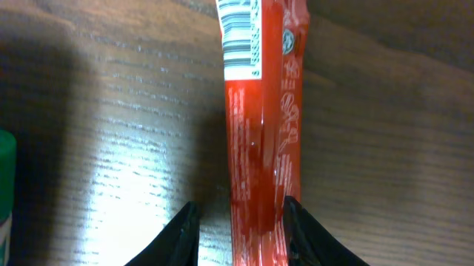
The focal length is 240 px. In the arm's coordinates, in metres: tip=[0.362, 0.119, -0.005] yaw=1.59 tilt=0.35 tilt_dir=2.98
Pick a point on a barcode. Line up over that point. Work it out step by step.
Barcode: pixel (239, 12)
Where the gripper would land: (234, 219)
Offset right in the picture ≈ 0.000 m
Offset up in the picture ≈ 0.073 m
Picture right, in the arm's axes = (cos(yaw), sin(yaw)) = (cos(1.59), sin(1.59)) = (-0.019, 1.000)
Picture up, in the arm's axes = (-sin(yaw), cos(yaw)) = (-1.000, -0.019)
Move = offset right · picture right + offset up · picture up = 0.000 · (-0.019, 1.000) + 0.073 · (-1.000, -0.019) = (-0.073, -0.001) m
Goal = tip + move = (0.362, 0.119) + (-0.073, -0.001) = (0.289, 0.118) m
Length of the move = √((-0.073)² + (-0.001)²) = 0.073 m
Lined up before moving (within 0.02 m)? 0.073 ≥ 0.02, so no
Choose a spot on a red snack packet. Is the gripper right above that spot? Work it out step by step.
Red snack packet: pixel (264, 24)
Where the gripper would land: (234, 219)
Offset right in the picture ≈ 0.008 m
Offset up in the picture ≈ 0.070 m
Picture right, in the arm's axes = (cos(yaw), sin(yaw)) = (cos(1.59), sin(1.59)) = (-0.019, 1.000)
Picture up, in the arm's axes = (-sin(yaw), cos(yaw)) = (-1.000, -0.019)
Move = offset right · picture right + offset up · picture up = 0.008 · (-0.019, 1.000) + 0.070 · (-1.000, -0.019) = (-0.070, 0.007) m
Goal = tip + move = (0.362, 0.119) + (-0.070, 0.007) = (0.292, 0.126) m
Length of the move = √((-0.070)² + 0.007²) = 0.070 m
Lined up (within 0.02 m)? 0.070 ≥ 0.02, so no
